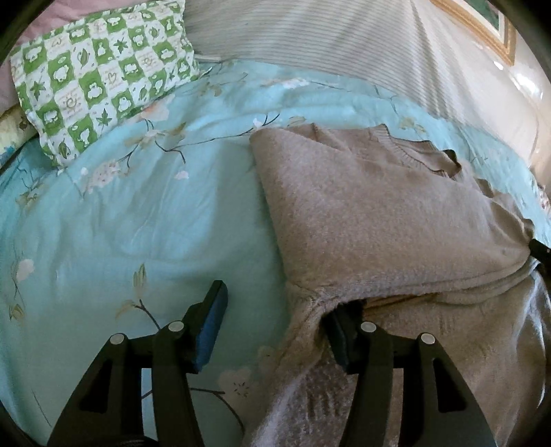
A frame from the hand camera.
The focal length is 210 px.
If you measured straight from the point at x=146, y=207 to the beige sweater near x=385, y=213 with a ruler, what would you get, in inches? -> 6.9 inches
What's farther from the viewpoint: the point at x=171, y=271 or the point at x=307, y=108? -> the point at x=307, y=108
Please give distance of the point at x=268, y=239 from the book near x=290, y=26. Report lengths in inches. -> no book in view
Along the viewing direction, how far away is the point at x=100, y=279, in inches? -> 4.2 inches
